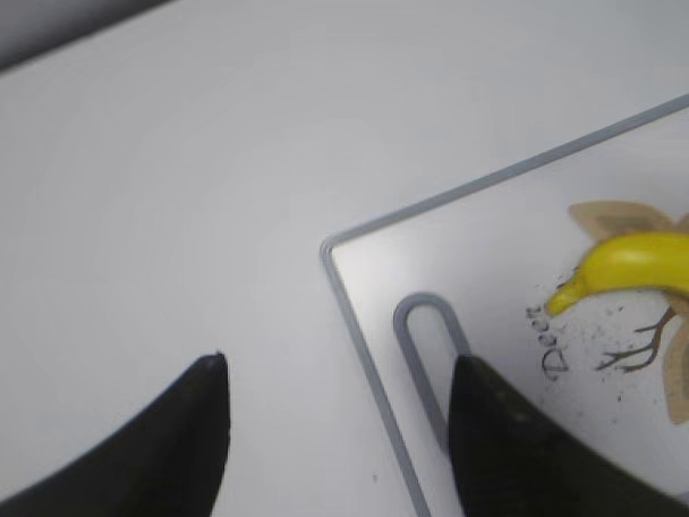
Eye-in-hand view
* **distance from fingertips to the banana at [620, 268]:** 0.256 m.
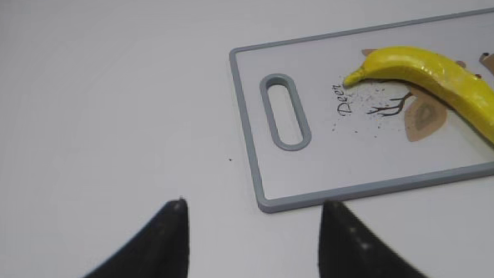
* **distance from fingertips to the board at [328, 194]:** 0.269 m.
